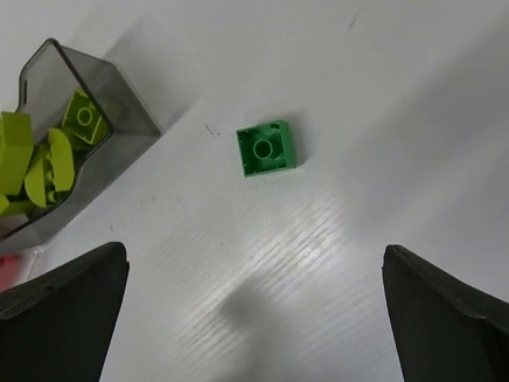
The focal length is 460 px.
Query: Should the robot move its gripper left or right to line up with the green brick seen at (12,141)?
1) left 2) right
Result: 1)
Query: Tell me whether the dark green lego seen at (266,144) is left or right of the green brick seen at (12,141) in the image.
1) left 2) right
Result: 2)
